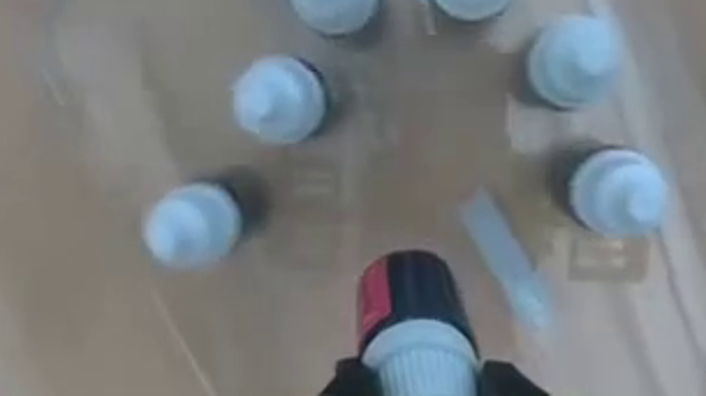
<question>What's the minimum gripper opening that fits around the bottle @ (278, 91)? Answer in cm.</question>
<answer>About 2.0 centimetres.</answer>
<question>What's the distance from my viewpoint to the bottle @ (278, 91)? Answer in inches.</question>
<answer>It's 5.9 inches away.</answer>
